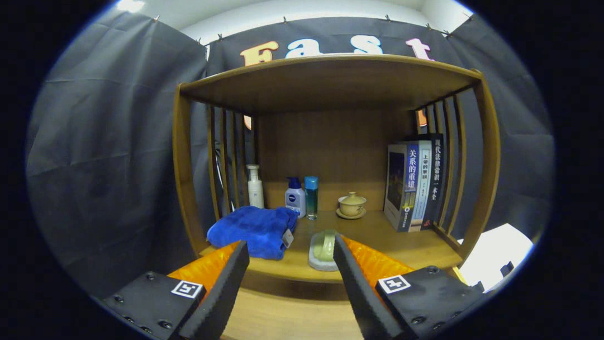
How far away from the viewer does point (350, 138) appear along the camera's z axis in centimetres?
55.7

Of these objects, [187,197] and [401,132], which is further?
[401,132]

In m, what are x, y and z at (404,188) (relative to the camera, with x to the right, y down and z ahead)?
(0.241, 0.048, 0.378)

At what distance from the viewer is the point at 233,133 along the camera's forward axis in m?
0.46

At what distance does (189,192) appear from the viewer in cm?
29.5

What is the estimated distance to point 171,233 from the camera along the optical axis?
735mm

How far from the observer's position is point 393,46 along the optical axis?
2.757 ft

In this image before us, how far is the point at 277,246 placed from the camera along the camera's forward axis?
303 mm

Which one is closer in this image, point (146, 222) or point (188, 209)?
point (188, 209)

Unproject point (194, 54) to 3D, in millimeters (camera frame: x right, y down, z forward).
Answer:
(-752, -958, 882)

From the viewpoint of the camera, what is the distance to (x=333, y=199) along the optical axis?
1.936 ft

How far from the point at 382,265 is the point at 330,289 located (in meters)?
0.30

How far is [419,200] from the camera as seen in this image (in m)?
0.36

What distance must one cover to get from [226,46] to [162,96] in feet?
2.54

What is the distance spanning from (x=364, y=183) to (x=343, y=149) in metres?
0.14

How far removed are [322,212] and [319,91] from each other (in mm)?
417

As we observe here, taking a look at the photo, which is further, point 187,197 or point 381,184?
point 381,184
